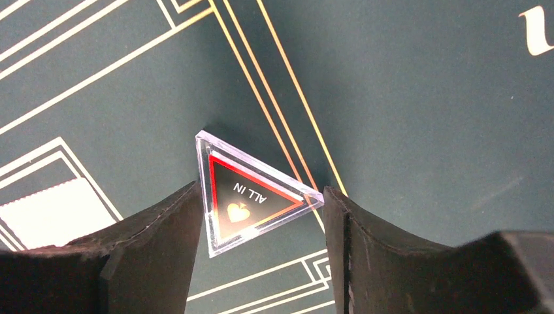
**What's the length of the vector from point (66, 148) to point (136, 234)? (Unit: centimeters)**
around 10 cm

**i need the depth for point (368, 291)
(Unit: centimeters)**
around 7 cm

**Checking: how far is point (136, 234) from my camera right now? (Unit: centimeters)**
around 8 cm

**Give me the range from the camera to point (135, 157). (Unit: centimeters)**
around 15 cm

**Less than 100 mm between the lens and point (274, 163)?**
no

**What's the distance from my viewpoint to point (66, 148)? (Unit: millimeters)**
around 147 mm

